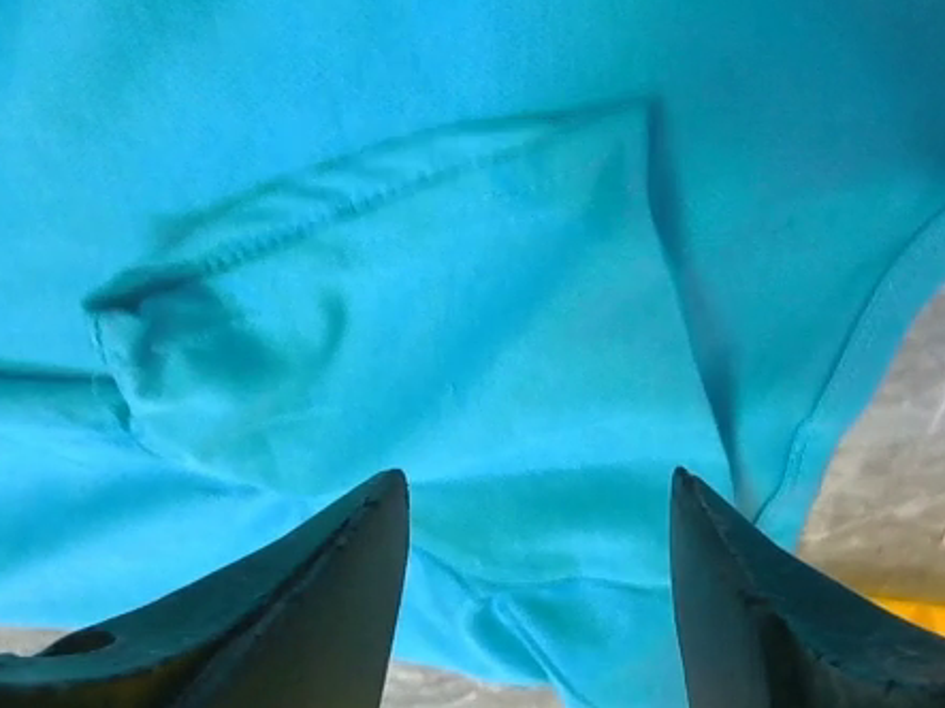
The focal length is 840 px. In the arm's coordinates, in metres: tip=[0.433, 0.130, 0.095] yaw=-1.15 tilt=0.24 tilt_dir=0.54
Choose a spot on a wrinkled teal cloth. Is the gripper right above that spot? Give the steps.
Wrinkled teal cloth: at (532, 195)
Going straight down, the gripper lands at: (555, 290)
Error right in the picture ≈ -0.006 m
Error up in the picture ≈ 0.023 m
Picture right, in the arm's axes = (cos(yaw), sin(yaw)) = (cos(-1.15), sin(-1.15)) = (0.408, -0.913)
Picture up, in the arm's axes = (-sin(yaw), cos(yaw)) = (0.913, 0.408)
Move = error right × picture right + error up × picture up = -0.006 × (0.408, -0.913) + 0.023 × (0.913, 0.408) = (0.019, 0.015) m
Target = tip + move = (0.433, 0.130) + (0.019, 0.015) = (0.452, 0.145) m
Length of the move = √(0.019² + 0.015²) = 0.024 m
Lined up (within 0.02 m)? 0.024 ≥ 0.02, so no
